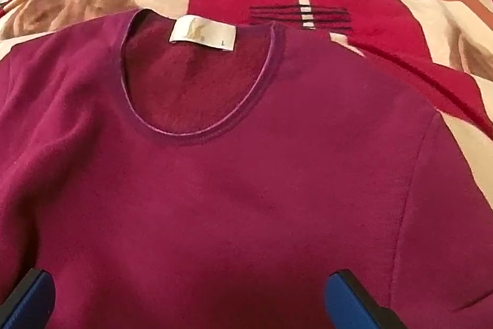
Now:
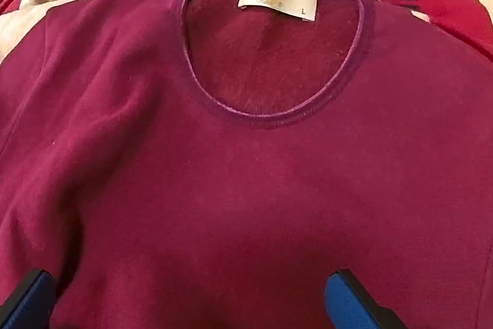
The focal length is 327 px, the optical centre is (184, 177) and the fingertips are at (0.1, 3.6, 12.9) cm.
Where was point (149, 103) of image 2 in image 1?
[92, 128]
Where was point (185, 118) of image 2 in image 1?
[121, 139]
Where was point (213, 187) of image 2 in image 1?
[143, 197]
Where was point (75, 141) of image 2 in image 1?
[31, 161]
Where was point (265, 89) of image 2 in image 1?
[188, 112]
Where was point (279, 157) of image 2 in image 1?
[197, 168]
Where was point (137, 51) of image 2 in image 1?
[83, 84]
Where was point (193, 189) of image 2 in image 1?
[128, 198]
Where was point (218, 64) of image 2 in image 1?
[150, 93]
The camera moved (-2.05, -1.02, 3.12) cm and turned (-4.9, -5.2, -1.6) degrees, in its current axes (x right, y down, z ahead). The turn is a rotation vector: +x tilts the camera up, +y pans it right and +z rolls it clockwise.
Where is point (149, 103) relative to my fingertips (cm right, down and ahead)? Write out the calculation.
Match in image 1: (92, 128)
Lens distortion: too large to triangulate
Estimated depth ≈ 17.3 cm
Right of the camera = (x - centre x) · depth / focal length = (149 - 184) · 17.3 / 327 = -1.9 cm
Down from the camera = (y - centre y) · depth / focal length = (103 - 177) · 17.3 / 327 = -3.9 cm
Offset = (right, down, depth) - fingertips = (-1.9, -3.9, 17.3) - (0.1, 3.6, 12.9) = (-2.0, -7.5, 4.4) cm
Between the fingers? no
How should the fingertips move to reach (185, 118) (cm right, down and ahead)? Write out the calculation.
Match in image 1: (121, 139)
Lens distortion: small
Without the rotation = (121, 139) rotated by (4.9, 5.2, 1.6) degrees = (152, 110)
Parallax in x = 152 - 185 = -33 px
Pixels from centre = 152 - 184 = -32 px
Depth = (focal length · move right - pixels from centre · move ahead) / parallax = (327 · (-2.05) - (-32) · 3.12) / (-33) = (-670.35 - (-99.84)) / (-33) = -570.51 / (-33) = 17.3 cm
Right of the camera = (x - centre x) · depth / focal length = (185 - 184) · 17.3 / 327 = 0.1 cm
Down from the camera = (y - centre y) · depth / focal length = (118 - 177) · 17.3 / 327 = -3.1 cm
Offset = (right, down, depth) - fingertips = (0.1, -3.1, 17.3) - (0.1, 3.6, 12.9) = (0.0, -6.7, 4.4) cm
Between the fingers? no
